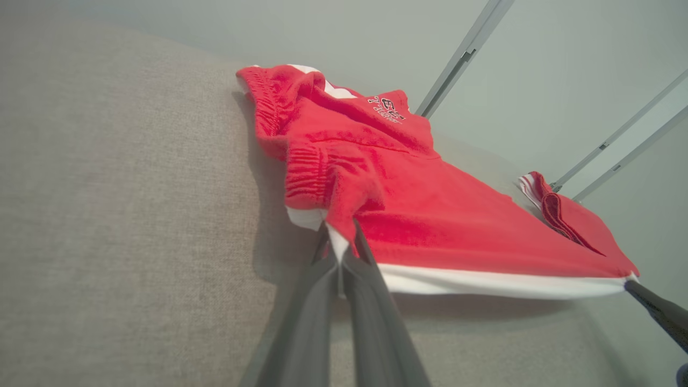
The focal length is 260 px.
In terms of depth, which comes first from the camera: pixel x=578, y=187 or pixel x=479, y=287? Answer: Pixel x=479, y=287
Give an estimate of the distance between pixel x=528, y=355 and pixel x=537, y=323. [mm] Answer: 38 mm
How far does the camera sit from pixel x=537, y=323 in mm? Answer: 207 mm
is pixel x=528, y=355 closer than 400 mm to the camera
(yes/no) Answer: Yes
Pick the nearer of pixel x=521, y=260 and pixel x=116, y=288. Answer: Pixel x=116, y=288
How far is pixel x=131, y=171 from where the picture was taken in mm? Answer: 136 mm
